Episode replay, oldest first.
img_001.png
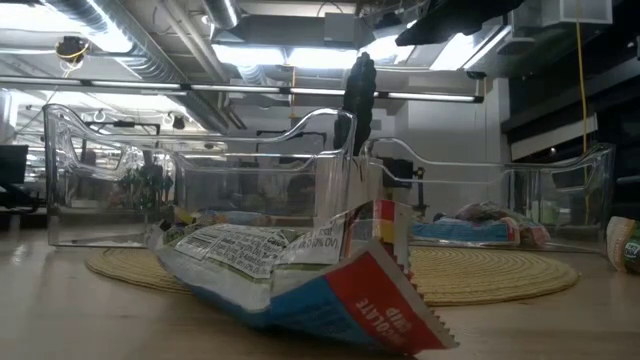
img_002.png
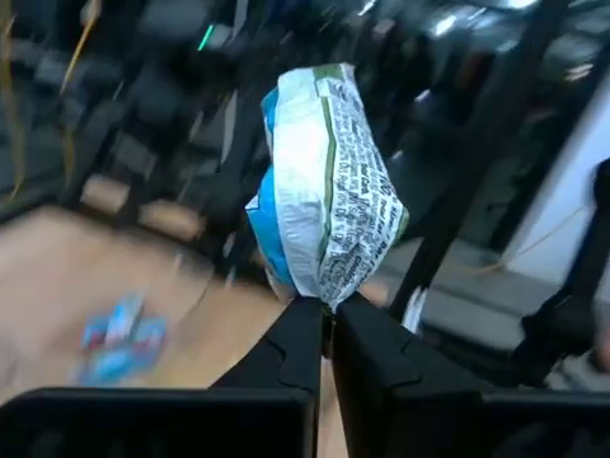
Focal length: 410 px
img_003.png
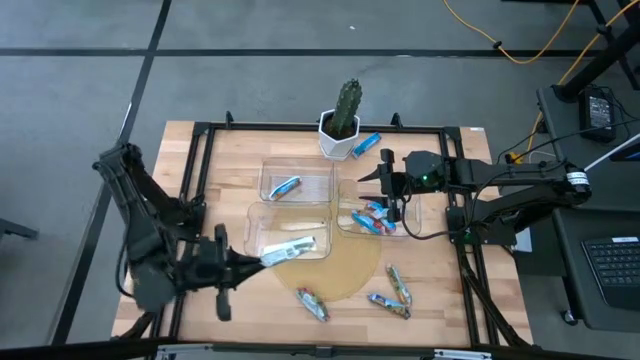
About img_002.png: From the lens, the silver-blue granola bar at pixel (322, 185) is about ten centimetres away.
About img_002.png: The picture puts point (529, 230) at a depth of three hundred fifteen centimetres.
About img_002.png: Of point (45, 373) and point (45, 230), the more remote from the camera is point (45, 230).
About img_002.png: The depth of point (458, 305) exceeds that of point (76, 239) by one hundred ninety-two centimetres.
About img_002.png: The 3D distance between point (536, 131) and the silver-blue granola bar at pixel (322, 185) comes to three hundred sixty centimetres.
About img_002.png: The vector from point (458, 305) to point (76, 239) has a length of two hundred forty-one centimetres.
